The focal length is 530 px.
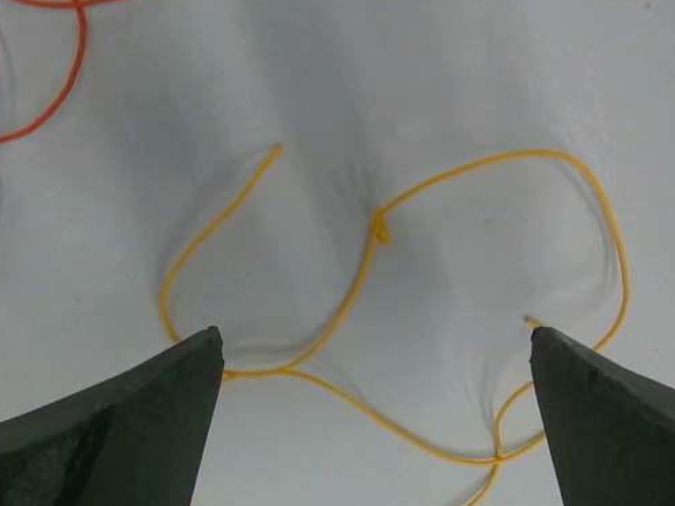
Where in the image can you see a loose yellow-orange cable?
[347, 398]

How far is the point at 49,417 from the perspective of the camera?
8.9 centimetres

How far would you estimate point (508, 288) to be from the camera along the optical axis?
195mm

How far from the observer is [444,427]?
21.1 cm

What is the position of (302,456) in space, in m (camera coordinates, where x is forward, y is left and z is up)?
(0.217, 0.014, -0.084)

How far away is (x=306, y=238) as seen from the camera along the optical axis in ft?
0.64

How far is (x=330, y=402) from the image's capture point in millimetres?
210

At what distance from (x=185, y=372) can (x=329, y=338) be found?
3.39 inches

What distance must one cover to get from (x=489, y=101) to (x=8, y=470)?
0.538 ft

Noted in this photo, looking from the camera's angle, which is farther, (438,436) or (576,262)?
(438,436)

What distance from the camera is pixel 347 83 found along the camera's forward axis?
17.9cm

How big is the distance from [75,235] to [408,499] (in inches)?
6.65

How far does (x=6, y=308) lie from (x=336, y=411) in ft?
0.43

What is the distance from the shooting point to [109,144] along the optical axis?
7.43 inches

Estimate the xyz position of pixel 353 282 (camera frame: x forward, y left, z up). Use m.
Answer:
(0.197, -0.006, -0.011)

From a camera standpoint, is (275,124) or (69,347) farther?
(69,347)

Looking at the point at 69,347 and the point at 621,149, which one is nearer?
the point at 621,149

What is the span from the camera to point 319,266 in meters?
0.20
